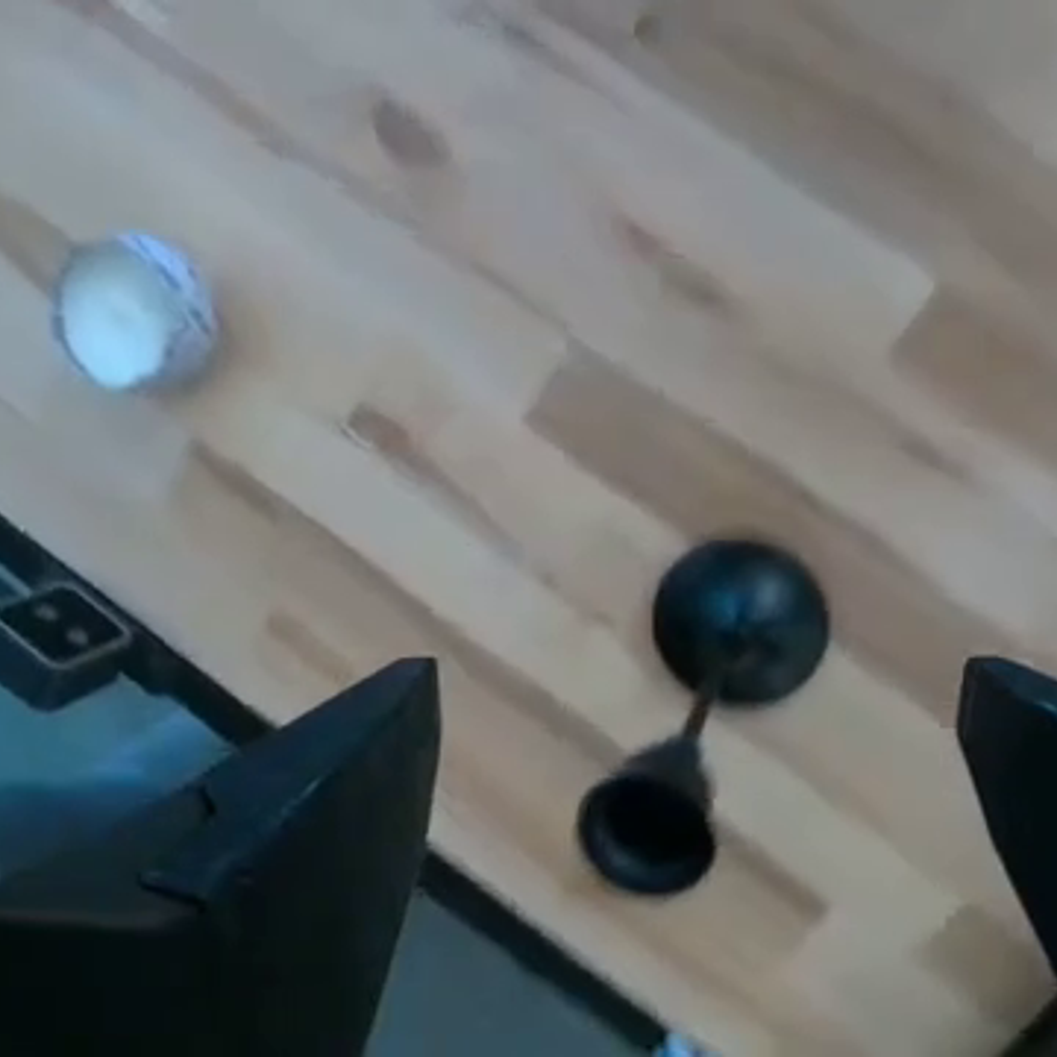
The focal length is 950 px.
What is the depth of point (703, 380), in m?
0.36
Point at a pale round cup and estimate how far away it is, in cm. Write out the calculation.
Position in the image: (130, 309)
Edge pixels: (121, 236), (146, 390)
Size in pixels = √((146 - 121)² + (390 - 236)²) = 156 px
True size ≈ 6.0 cm
Depth = focal length × true size / size in pixels = 950 × 6.0 / 156 = 36.5 cm
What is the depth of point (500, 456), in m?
0.39
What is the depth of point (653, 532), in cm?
37.9
